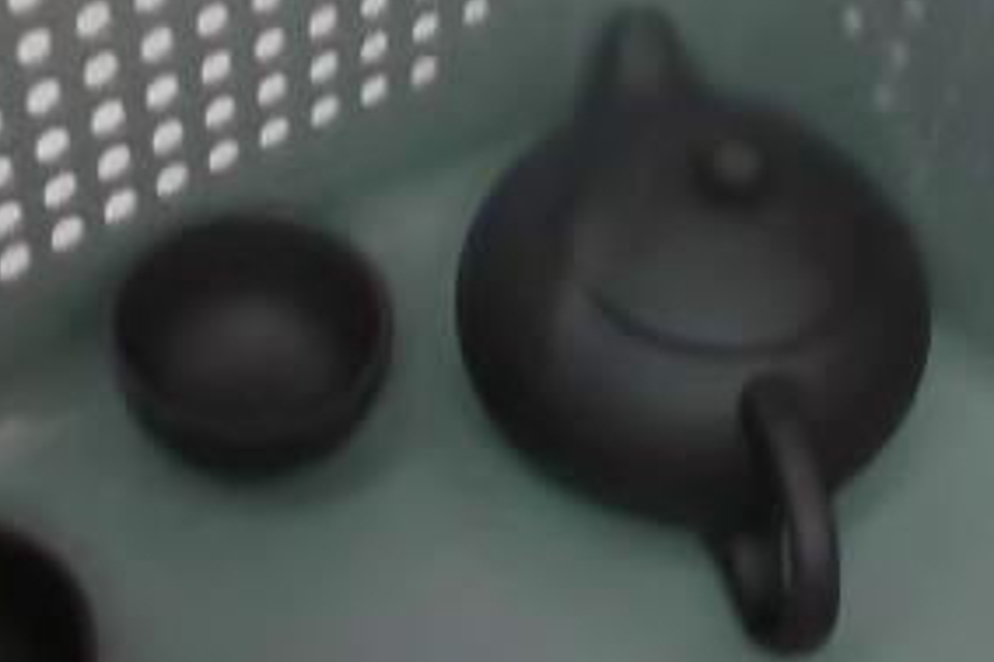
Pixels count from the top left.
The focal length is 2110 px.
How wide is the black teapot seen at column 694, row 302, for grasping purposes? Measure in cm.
Looks like 7.9 cm.

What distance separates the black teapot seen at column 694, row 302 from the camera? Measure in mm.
The depth is 347 mm.

